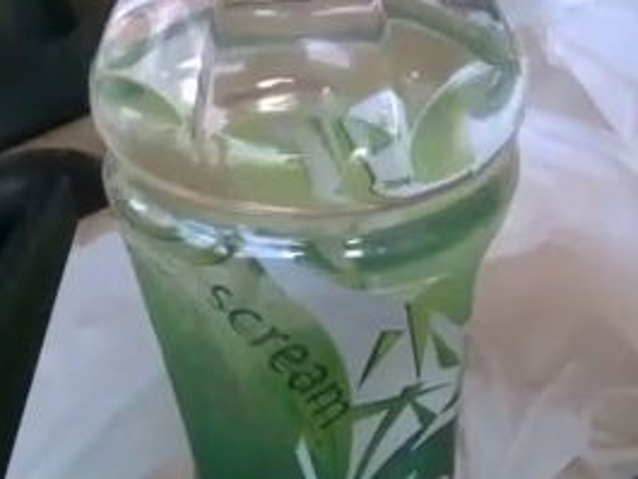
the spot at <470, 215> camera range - 10.5 centimeters
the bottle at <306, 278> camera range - 10.1 centimeters
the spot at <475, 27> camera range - 9.9 centimeters
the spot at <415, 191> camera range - 9.8 centimeters
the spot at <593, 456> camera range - 23.8 centimeters
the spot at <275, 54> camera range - 8.9 centimeters
